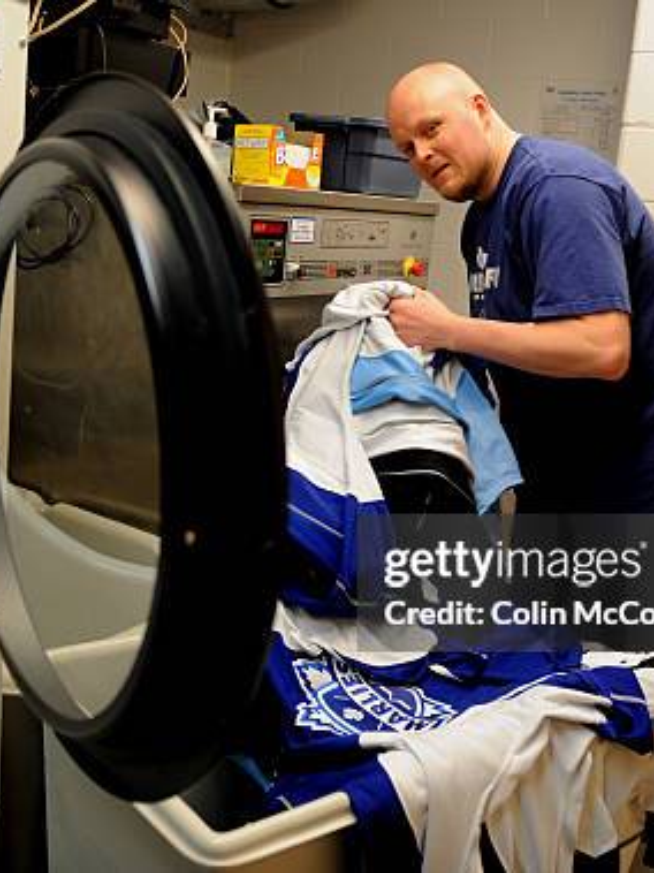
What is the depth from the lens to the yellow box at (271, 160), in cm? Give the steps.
Edge pixels: (231, 156), (322, 156)
True size parallel to the image plane ~ 23.8 cm
Apparent size = 322 - 231 = 91 px
Focal length ~ 1000 px
Depth = focal length * true size / apparent size = 1000 * 23.8 / 91 = 261.5 cm
